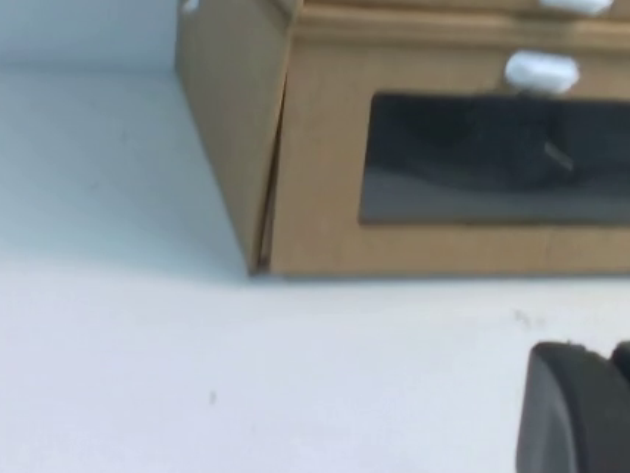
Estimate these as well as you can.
(1) Could you figure out which of the spot at pixel (x=181, y=111) and the spot at pixel (x=483, y=179) is farther away? Tell me briefly.
Solution: The spot at pixel (x=181, y=111) is deeper.
(2) I need to know: is the spot at pixel (x=361, y=155) over 24 centimetres from the camera?
Solution: Yes.
(3) how far away is the spot at pixel (x=165, y=195) from the camera in this shot
Measure in centimetres. Tell me briefly.
Solution: Approximately 55.2 centimetres.
(4) Camera distance of the spot at pixel (x=436, y=295)? Measure in centimetres. Tell me briefly.
Solution: About 48.0 centimetres from the camera.
(5) Estimate the distance between the camera and the spot at pixel (x=523, y=469). Measure in centimetres. Tell me briefly.
Solution: 12.2 centimetres or so.
(6) Depth of the spot at pixel (x=50, y=302) from the viewer? Measure in centimetres. Tell me briefly.
Solution: It's about 43.5 centimetres away.
(7) Based on this photo, what's the distance between the spot at pixel (x=436, y=295) and the spot at pixel (x=483, y=179)? Measure in centimetres. Tell me briefly.
Solution: About 6.6 centimetres, straight-line.
(8) How far is the spot at pixel (x=361, y=155) to the spot at pixel (x=165, y=195)? Measure in centimetres. Tell me briefly.
Solution: 15.4 centimetres or so.
